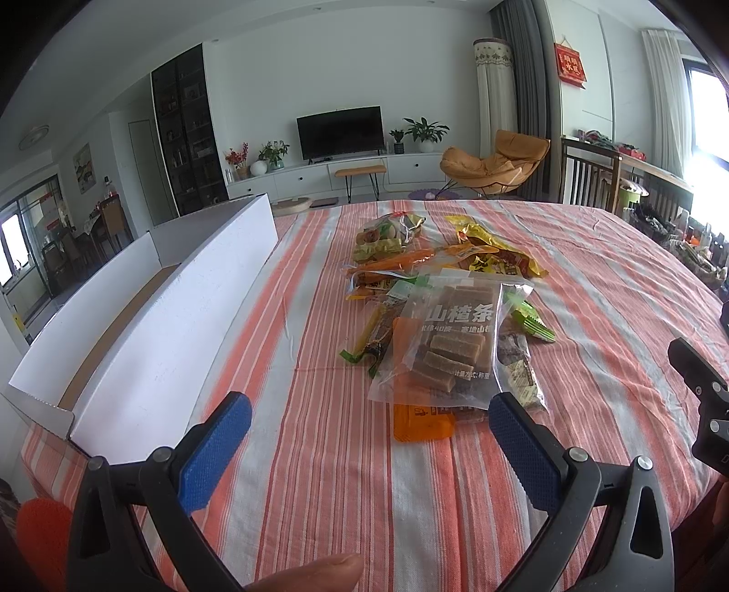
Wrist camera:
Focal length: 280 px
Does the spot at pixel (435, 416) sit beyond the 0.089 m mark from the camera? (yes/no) Yes.
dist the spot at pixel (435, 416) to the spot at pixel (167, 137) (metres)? 3.801
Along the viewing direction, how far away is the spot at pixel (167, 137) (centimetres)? 218.3
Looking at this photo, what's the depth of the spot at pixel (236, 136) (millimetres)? 2392
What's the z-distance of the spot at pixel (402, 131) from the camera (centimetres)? 240.7
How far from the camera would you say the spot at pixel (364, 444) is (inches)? 7.2
